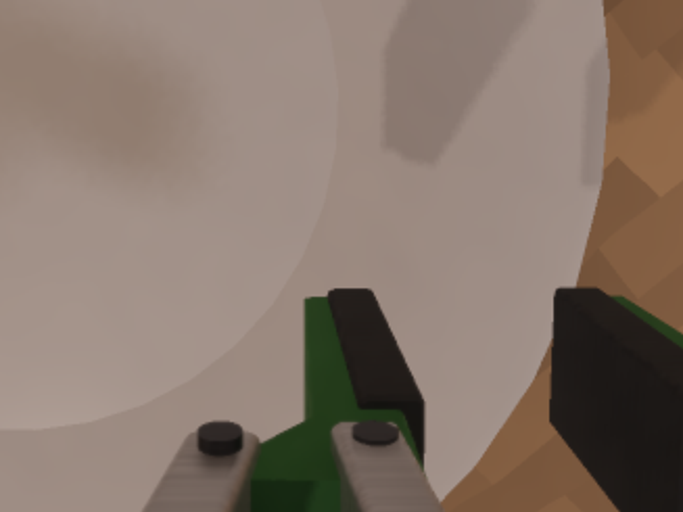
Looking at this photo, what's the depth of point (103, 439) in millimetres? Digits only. 199
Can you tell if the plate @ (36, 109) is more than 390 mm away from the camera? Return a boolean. false
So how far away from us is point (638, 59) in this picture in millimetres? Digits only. 200
